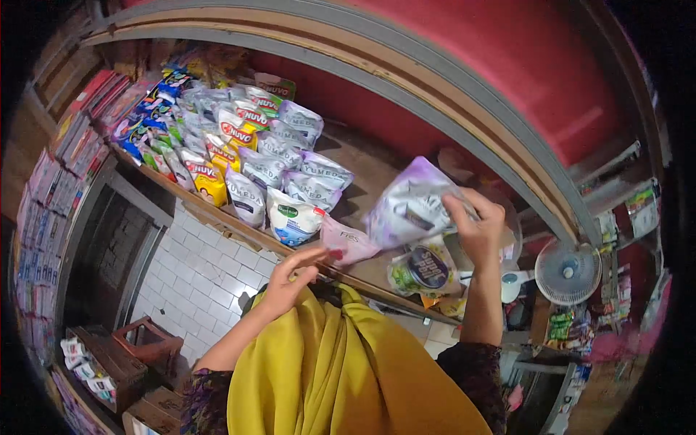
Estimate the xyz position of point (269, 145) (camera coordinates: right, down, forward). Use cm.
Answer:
(-17.0, -17.7, 51.0)

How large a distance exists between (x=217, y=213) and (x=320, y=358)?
1.684 ft

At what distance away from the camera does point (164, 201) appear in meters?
1.175

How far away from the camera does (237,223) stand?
0.575 metres

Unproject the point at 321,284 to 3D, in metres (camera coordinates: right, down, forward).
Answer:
(-0.047, 0.183, 0.584)

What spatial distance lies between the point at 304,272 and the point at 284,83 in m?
0.534

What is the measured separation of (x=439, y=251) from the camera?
46.1 cm

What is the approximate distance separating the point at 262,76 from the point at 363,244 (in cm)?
54.8

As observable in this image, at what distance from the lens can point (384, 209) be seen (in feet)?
1.095

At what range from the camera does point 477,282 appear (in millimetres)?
265

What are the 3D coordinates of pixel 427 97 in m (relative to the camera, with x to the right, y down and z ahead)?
(0.129, -0.174, 0.269)

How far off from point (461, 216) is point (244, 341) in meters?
0.371

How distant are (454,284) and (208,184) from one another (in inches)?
24.98

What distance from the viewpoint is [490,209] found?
22.7cm

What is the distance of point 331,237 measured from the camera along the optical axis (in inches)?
19.04

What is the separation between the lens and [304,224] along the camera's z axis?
491 millimetres

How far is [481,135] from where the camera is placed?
0.281 meters
